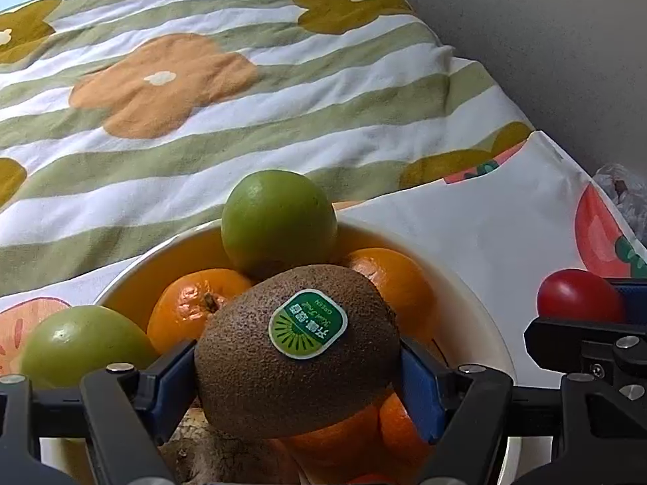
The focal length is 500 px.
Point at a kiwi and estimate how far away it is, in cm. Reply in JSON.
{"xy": [256, 390], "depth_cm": 12.3}
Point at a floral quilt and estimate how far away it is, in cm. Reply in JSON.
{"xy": [34, 145], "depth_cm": 62.5}
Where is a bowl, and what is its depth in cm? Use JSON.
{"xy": [465, 333], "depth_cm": 21.8}
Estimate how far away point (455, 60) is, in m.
0.709
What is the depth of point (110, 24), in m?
0.844
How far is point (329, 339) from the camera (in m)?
0.125
